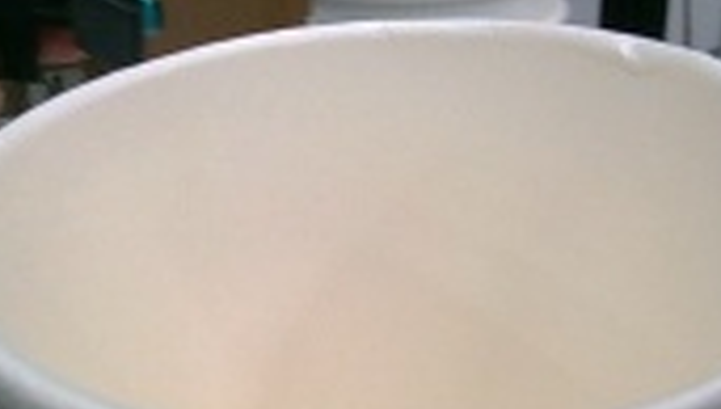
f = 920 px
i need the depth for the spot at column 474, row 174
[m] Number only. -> 0.104
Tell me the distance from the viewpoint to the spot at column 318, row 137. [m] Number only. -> 0.103
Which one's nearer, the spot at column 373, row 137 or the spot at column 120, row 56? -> spot at column 373, row 137
